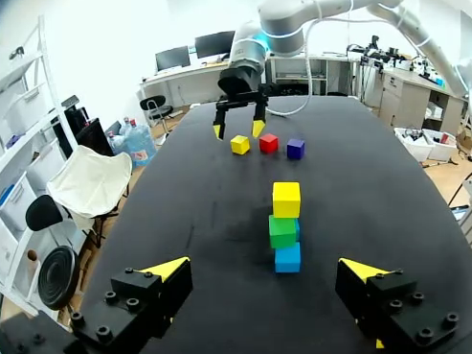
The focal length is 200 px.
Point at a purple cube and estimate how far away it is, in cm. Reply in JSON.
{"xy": [295, 145], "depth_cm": 41.0}
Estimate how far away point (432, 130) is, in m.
1.632
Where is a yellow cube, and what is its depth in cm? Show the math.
Position in the image: (286, 192)
Endpoints: (286, 182), (286, 217)
Apparent size = 217 - 182 = 35 px
Real size: about 4.1 cm
Distance = focal length * real size / apparent size = 200 * 4.1 / 35 = 23.4 cm
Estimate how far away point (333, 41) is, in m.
2.259
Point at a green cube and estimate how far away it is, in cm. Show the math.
Position in the image: (282, 228)
Endpoints: (269, 231), (296, 231)
Apparent size = 296 - 269 = 27 px
Real size: about 3.1 cm
Distance = focal length * real size / apparent size = 200 * 3.1 / 27 = 23.0 cm
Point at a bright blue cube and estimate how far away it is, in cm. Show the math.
Position in the image: (288, 255)
Endpoints: (275, 257), (300, 257)
Apparent size = 300 - 275 = 25 px
Real size: about 3.0 cm
Distance = focal length * real size / apparent size = 200 * 3.0 / 25 = 24.0 cm
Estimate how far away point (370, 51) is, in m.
1.549
